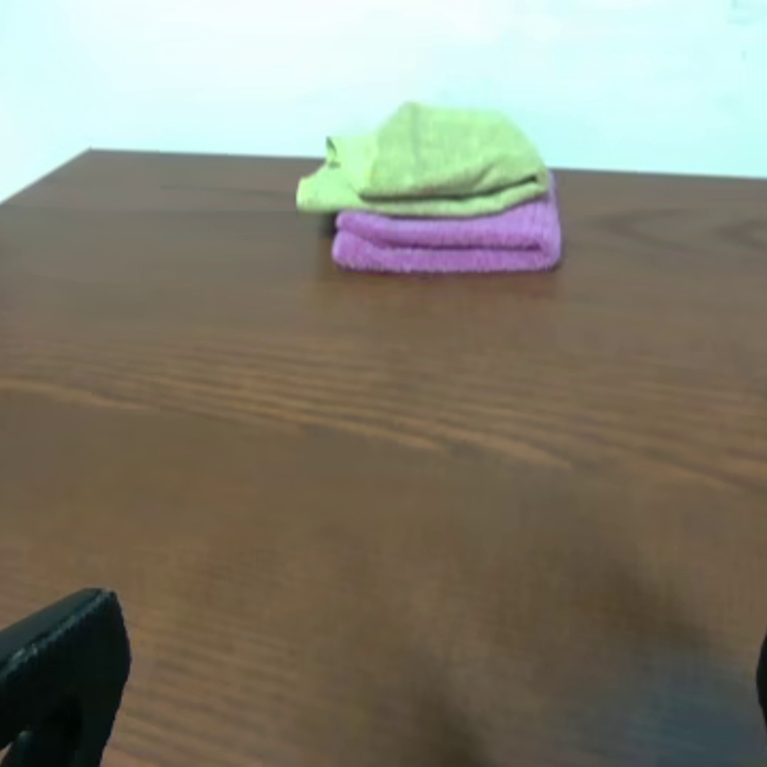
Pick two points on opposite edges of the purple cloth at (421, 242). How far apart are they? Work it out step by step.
Physical size ≈ 14.8 cm
Endpoints: (333, 253), (559, 227)
Size in pixels = √((559 − 333)² + (253 − 227)²) = 227 px
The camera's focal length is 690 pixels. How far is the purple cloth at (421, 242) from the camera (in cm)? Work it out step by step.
Depth = focal length × physical size / size in pixels = 690 × 14.8 / 227 = 45.0 cm
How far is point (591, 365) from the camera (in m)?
0.376
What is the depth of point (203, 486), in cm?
32.3
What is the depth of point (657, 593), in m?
0.267
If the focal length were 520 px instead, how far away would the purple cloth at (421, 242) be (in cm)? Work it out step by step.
Depth = focal length × physical size / size in pixels = 520 × 14.8 / 227 = 33.9 cm
